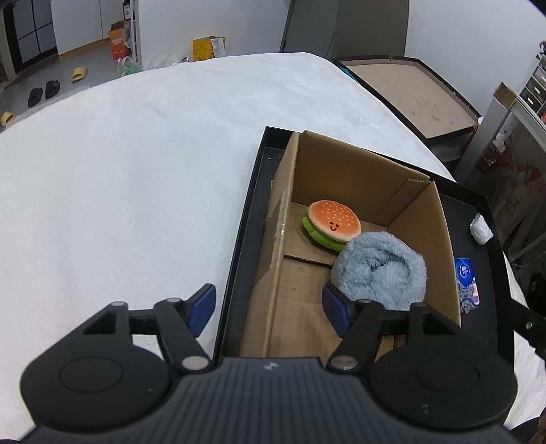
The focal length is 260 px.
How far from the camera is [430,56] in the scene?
2.011 ft

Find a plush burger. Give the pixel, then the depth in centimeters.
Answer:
(333, 222), 22.5 centimeters

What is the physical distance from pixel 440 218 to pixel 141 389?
0.771 ft

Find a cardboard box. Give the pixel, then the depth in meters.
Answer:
(362, 171), 0.221 meters

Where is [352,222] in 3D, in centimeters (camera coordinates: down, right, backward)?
(-0.5, 7.8, -23.0)

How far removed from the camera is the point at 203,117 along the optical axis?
0.352 m

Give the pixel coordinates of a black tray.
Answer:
(239, 246)

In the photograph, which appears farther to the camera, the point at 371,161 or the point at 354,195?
the point at 354,195

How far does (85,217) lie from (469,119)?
92.2 cm

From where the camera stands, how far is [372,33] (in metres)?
0.577

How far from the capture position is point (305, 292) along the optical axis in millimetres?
221

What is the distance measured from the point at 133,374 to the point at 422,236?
0.790 feet

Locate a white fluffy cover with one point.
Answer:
(119,171)

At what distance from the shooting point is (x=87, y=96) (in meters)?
0.361

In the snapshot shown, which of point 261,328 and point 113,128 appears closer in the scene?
point 261,328

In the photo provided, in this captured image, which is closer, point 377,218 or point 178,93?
point 377,218

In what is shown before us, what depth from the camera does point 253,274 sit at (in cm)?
22.9

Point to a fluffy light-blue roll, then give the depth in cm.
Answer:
[382, 270], 18.0 cm

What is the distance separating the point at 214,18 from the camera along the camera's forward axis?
0.980 metres

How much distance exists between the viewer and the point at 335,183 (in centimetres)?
23.8

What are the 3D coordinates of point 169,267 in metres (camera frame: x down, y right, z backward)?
(0.037, -0.094, -0.224)

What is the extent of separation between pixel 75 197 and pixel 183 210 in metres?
0.151
